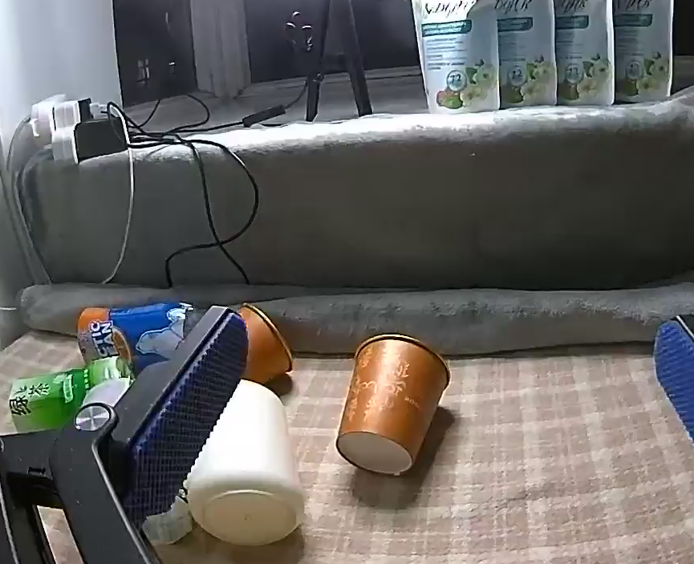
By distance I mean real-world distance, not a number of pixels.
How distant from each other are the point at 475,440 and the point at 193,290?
33.5 cm

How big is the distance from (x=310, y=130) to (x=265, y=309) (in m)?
0.180

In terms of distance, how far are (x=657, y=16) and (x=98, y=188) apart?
674 mm

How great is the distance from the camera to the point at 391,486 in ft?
1.067

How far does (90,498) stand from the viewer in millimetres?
62

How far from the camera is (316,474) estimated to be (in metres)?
0.346

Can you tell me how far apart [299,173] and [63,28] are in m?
0.557

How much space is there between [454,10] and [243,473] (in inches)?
18.85

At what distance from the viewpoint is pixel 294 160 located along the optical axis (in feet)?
1.484

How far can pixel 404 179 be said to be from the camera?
434 millimetres

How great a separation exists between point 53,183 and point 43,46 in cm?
26.0

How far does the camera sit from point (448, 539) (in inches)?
10.82

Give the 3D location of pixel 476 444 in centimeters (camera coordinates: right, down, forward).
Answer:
(8.9, 12.3, 34.4)

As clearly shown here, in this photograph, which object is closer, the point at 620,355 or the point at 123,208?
the point at 620,355

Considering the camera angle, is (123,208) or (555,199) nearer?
(555,199)

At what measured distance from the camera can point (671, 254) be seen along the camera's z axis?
1.331ft

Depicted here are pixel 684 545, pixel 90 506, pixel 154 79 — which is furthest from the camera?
pixel 154 79

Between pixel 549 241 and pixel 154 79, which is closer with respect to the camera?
pixel 549 241

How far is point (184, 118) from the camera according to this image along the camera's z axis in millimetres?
992

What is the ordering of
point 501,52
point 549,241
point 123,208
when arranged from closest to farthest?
point 549,241, point 501,52, point 123,208

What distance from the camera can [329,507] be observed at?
1.038 ft

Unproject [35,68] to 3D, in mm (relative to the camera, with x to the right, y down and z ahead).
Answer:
(-503, -285, 605)

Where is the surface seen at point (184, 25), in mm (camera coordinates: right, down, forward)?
(-450, -623, 1103)
